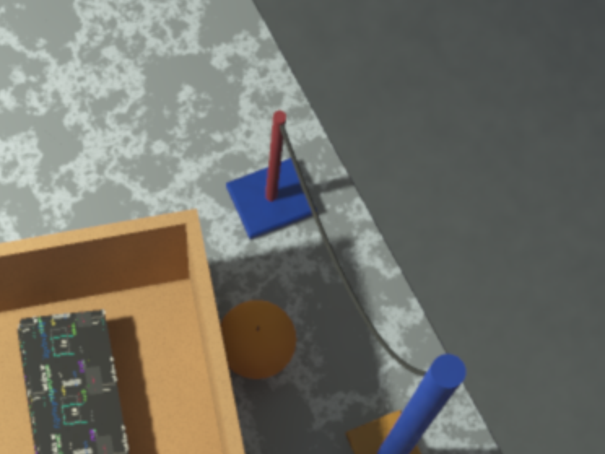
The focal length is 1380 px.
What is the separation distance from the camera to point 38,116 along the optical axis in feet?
4.752

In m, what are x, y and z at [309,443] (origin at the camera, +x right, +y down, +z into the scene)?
(0.007, 0.211, 1.349)

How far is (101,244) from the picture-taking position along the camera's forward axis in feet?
4.085

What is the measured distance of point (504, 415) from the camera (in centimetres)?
221.4

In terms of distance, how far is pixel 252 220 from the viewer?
1.407 metres

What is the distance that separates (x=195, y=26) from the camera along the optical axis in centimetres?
149.4

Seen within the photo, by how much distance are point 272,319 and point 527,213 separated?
109.5 cm

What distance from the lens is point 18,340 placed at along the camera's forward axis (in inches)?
52.79

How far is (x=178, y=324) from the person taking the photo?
4.520ft

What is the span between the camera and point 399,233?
2307mm

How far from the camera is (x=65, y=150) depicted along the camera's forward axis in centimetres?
143.7

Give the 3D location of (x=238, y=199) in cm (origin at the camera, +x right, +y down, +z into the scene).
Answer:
(-6.6, -2.8, 141.4)

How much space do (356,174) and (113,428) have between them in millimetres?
1110

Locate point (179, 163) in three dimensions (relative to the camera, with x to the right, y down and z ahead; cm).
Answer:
(-12.8, -6.6, 143.9)
